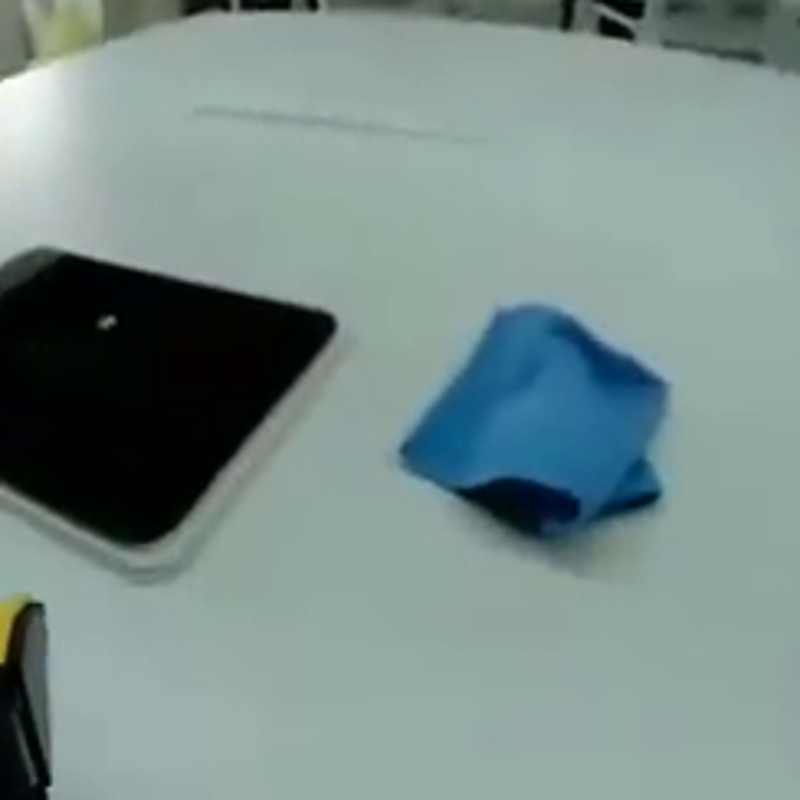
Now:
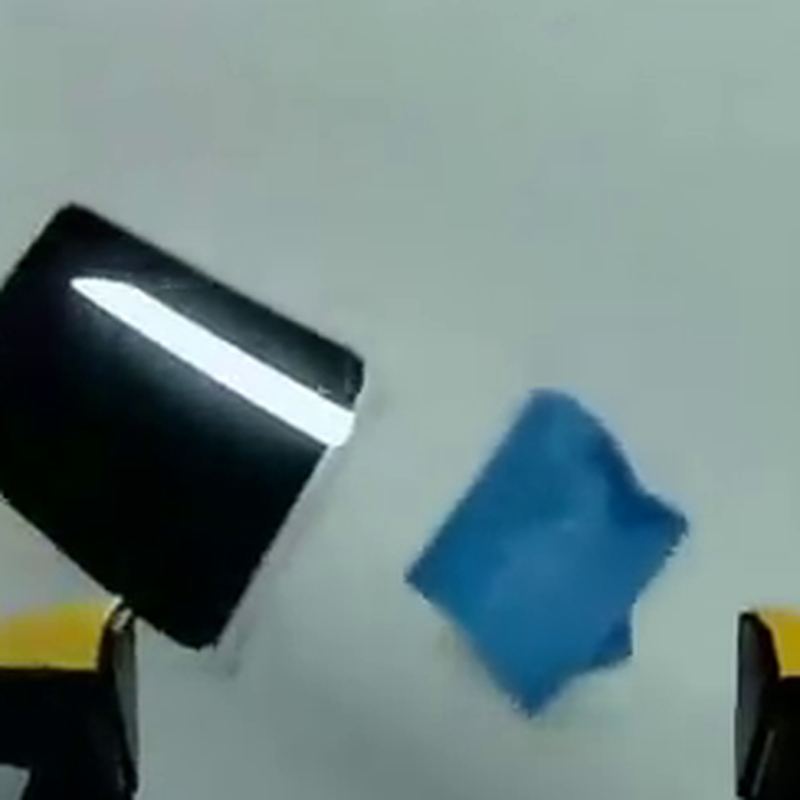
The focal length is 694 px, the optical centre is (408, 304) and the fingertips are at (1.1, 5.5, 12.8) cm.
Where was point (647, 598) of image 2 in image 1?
[656, 448]
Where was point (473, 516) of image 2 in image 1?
[459, 396]
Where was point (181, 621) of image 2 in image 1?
[134, 520]
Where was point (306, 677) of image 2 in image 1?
[283, 557]
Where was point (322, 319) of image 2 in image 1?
[292, 297]
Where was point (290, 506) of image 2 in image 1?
[264, 411]
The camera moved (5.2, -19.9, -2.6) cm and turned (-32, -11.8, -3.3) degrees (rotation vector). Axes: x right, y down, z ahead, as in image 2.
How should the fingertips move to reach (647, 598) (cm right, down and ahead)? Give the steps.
Same point in image 1: (656, 448)
Lens distortion: large, but it mostly cancels out here
With the camera's turn undone = (656, 448) rotated by (32, 11.8, 3.3) degrees = (852, 62)
Parallax in y = 62 - 598 = -536 px
Pixels from centre = 62 - 304 = -242 px
Depth = (focal length · move down - pixels from centre · move ahead) / parallax = (694 · (-19.9) - (-242) · (-2.6)) / (-536) = (-13810.6 - 629.2) / (-536) = -14439.8 / (-536) = 26.9 cm
Right of the camera ≈ 10.4 cm
Down from the camera ≈ 12.8 cm
From the fingertips = (right, down, depth) - fingertips = (10.4, 12.8, 26.9) - (1.1, 5.5, 12.8) = (9.3, 7.3, 14.1) cm
If I closed now, would that point be between the fingertips? no
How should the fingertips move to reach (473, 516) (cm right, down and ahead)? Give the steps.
Same point in image 1: (459, 396)
Lens distortion: small
With the camera's turn undone = (459, 396) rotated by (32, 11.8, 3.3) degrees = (629, -9)
Parallax in y = -9 - 516 = -525 px
Pixels from centre = -9 - 304 = -313 px
Depth = (focal length · move down - pixels from centre · move ahead) / parallax = (694 · (-19.9) - (-313) · (-2.6)) / (-525) = (-13810.6 - 813.8) / (-525) = -14624.4 / (-525) = 27.9 cm
Right of the camera ≈ 2.7 cm
Down from the camera ≈ 8.8 cm
From the fingertips = (right, down, depth) - fingertips = (2.7, 8.8, 27.9) - (1.1, 5.5, 12.8) = (1.6, 3.3, 15.1) cm
If I closed now, would that point be between the fingertips? no
